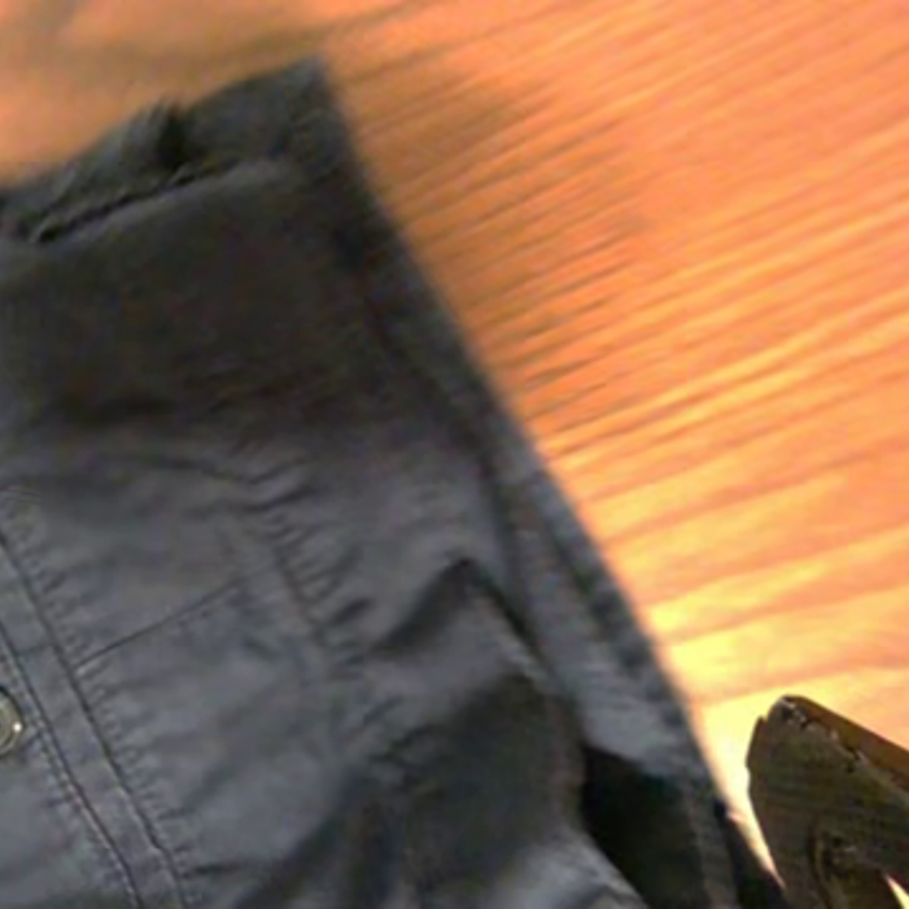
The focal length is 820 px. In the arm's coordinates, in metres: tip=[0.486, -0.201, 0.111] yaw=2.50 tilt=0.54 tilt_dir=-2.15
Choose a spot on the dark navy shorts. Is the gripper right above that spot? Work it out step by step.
Dark navy shorts: pixel (137, 506)
Where the gripper would land: (380, 625)
Offset right in the image ≈ -0.063 m
Offset up in the image ≈ 0.029 m
Image right, in the arm's axes = (cos(yaw), sin(yaw)) = (cos(2.50), sin(2.50)) = (-0.801, 0.598)
Image up, in the arm's axes = (-sin(yaw), cos(yaw)) = (-0.598, -0.801)
Move = offset right × image right + offset up × image up = -0.063 × (-0.801, 0.598) + 0.029 × (-0.598, -0.801) = (0.033, -0.061) m
New position = tip + move = (0.486, -0.201) + (0.033, -0.061) = (0.519, -0.262) m
Distance to move = √(0.033² + (-0.061)²) = 0.069 m
Lined up (within 0.02 m)? 0.069 ≥ 0.02, so no
